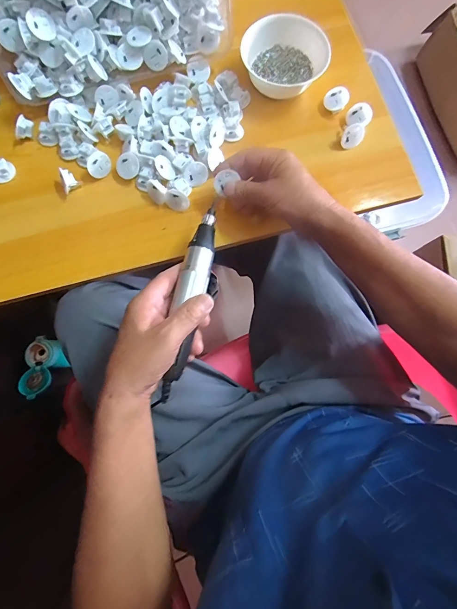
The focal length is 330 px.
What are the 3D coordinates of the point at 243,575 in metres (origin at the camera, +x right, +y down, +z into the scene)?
(0.011, 0.200, 0.248)

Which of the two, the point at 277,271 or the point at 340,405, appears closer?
the point at 340,405

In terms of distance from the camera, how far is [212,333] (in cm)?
91.1

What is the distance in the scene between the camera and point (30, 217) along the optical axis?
422 millimetres

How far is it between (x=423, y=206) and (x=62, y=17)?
0.79 meters

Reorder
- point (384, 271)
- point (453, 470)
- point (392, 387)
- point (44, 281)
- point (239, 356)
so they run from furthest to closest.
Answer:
point (239, 356) > point (392, 387) > point (44, 281) > point (384, 271) > point (453, 470)

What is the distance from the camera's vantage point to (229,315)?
0.91m

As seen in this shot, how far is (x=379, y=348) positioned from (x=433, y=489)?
0.26 m

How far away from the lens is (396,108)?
2.373 feet

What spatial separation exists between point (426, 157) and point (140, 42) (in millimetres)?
632

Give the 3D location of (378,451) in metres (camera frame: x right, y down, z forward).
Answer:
(0.145, 0.142, 0.323)

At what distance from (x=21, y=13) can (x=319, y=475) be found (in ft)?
2.00

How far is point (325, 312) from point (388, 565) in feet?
1.06

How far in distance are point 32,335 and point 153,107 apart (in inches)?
20.37

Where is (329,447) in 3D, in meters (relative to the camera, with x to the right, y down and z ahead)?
(0.106, 0.149, 0.349)

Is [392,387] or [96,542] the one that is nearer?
[96,542]

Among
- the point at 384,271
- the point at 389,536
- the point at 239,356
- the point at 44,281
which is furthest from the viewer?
the point at 239,356

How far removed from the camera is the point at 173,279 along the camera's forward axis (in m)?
0.35

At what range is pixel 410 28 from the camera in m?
1.67

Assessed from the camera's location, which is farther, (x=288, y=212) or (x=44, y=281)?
(x=44, y=281)

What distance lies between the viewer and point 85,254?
1.381 feet

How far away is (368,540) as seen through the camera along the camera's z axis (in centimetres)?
23.3

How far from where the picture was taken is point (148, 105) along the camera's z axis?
43.0 centimetres
